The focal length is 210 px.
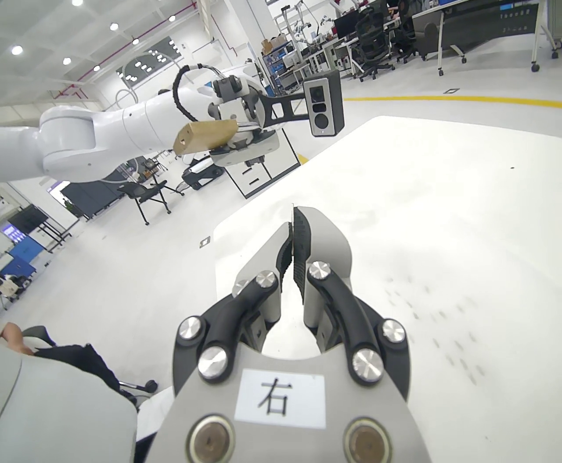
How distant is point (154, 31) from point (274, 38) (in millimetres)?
2982

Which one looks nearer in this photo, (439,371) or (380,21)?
(439,371)

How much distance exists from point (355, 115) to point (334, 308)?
3.20 meters

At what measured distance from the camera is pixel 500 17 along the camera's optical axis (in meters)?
1.65

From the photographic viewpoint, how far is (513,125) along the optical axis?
1.31 meters

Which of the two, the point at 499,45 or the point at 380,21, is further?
the point at 380,21

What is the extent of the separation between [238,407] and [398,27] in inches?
182.58

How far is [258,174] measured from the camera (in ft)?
7.06

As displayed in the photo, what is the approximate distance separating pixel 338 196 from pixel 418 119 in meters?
0.28

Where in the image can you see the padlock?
[204, 135]

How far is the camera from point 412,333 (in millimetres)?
203

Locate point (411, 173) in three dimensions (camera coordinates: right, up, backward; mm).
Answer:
(217, 89, -365)

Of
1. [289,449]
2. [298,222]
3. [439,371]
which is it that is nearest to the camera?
[289,449]

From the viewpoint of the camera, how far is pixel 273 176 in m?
2.24

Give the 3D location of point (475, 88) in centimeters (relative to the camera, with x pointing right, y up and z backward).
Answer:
(175.5, 128.2, -185.0)

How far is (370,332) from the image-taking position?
0.07 m

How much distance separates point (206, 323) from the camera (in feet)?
0.24

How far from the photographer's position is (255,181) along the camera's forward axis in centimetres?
218.5
